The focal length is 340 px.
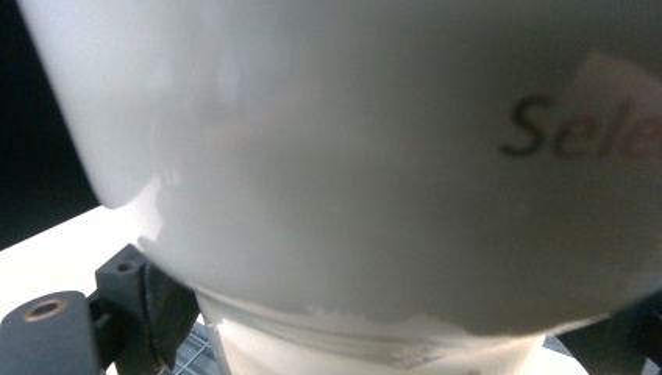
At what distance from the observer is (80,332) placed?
60 mm

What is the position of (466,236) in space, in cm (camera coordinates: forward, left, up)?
(5.0, -2.0, -0.7)

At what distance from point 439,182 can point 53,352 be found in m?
0.068

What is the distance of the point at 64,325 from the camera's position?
0.201 ft

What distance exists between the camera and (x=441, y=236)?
0.050 metres

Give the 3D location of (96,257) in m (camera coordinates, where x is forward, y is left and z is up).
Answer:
(0.392, 0.272, -0.081)

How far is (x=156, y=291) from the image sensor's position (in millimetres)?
73

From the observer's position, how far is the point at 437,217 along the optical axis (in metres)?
0.049

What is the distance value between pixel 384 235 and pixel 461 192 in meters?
0.012

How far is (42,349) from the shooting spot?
56 mm

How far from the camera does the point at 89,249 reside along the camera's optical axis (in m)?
0.403

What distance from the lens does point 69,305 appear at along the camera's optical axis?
6.6cm

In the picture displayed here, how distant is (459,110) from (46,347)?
0.075 metres

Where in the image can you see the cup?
[352, 155]
